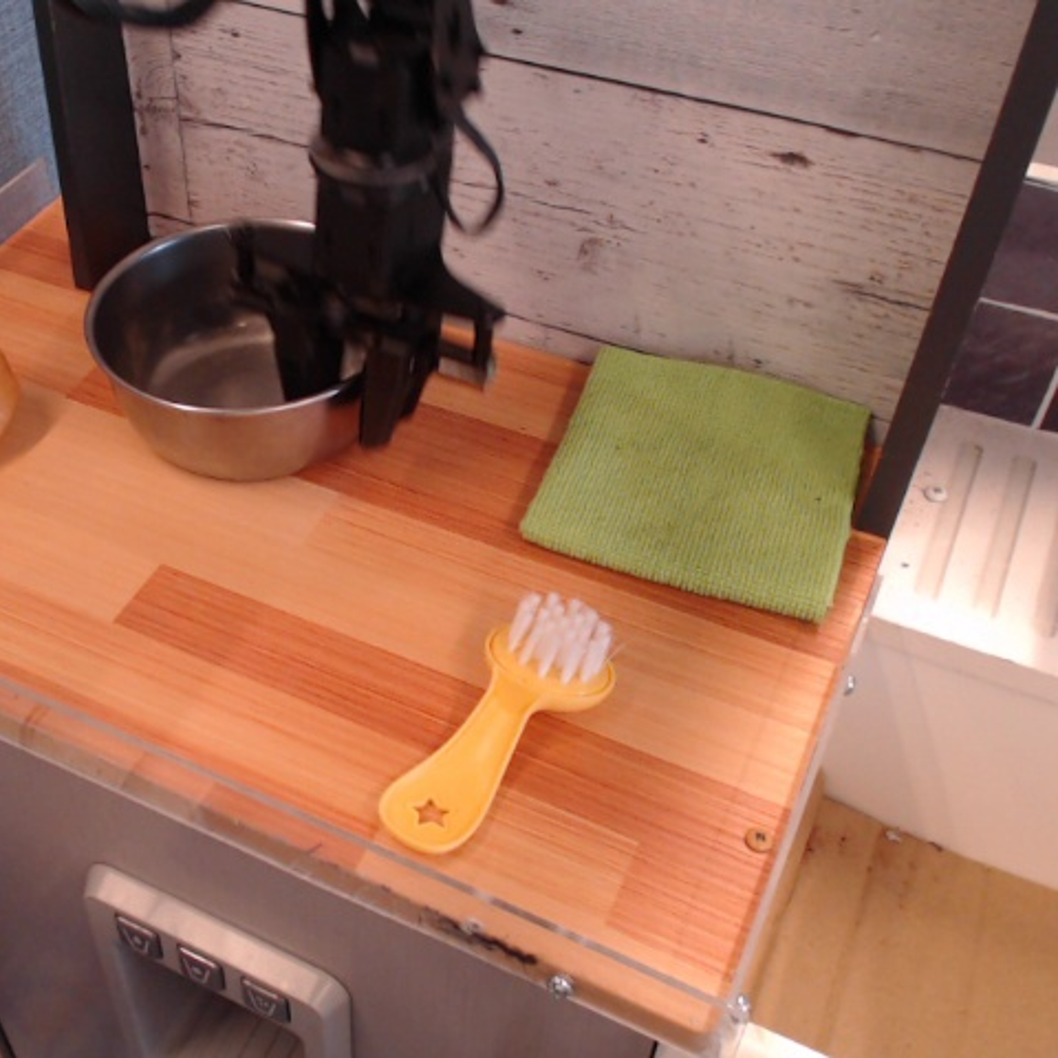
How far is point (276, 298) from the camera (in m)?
0.462
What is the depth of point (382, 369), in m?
0.457
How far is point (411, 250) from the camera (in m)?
0.447
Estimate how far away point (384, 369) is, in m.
0.456
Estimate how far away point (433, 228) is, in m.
0.459
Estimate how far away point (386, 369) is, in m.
0.456
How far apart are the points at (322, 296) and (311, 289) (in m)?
0.004
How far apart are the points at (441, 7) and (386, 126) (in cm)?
4.1
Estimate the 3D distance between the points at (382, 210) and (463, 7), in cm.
6.5
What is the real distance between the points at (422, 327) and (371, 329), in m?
0.021
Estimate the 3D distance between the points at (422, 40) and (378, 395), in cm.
12.0
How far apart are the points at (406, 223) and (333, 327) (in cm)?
5.1
